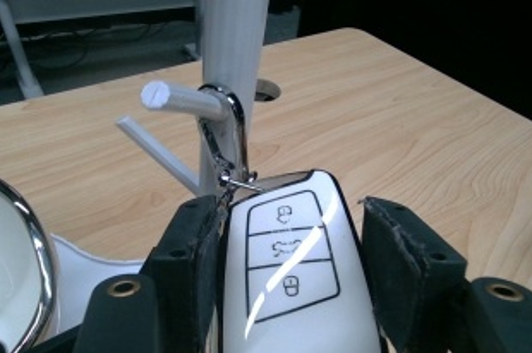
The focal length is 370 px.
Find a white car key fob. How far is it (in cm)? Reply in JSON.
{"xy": [301, 347], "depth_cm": 8.1}
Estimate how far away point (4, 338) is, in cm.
18.6
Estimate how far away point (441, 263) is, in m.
0.07
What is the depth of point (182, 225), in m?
0.09
